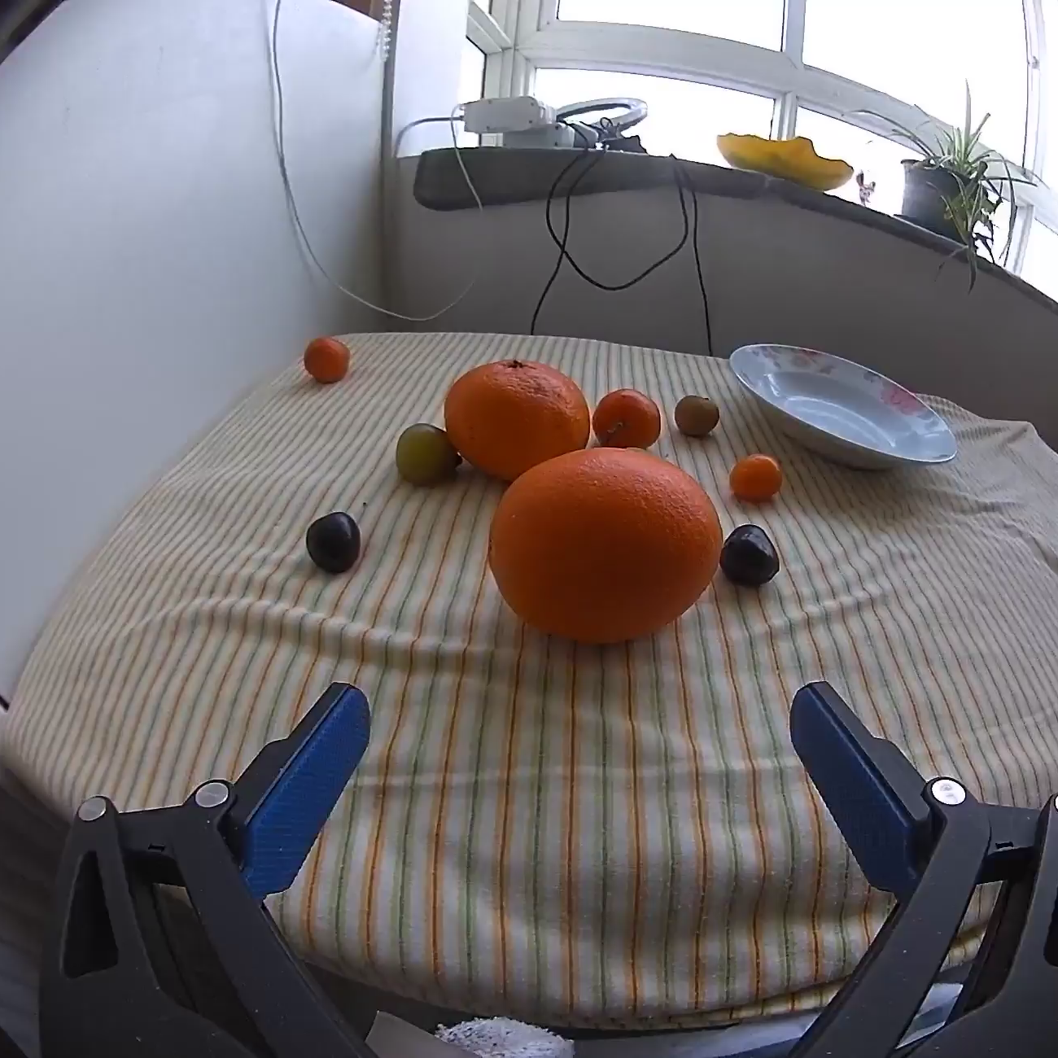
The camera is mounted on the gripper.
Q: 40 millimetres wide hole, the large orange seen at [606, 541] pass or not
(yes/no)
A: no
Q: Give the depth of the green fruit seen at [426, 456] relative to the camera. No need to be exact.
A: roughly 236 millimetres
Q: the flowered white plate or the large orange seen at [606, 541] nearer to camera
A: the large orange
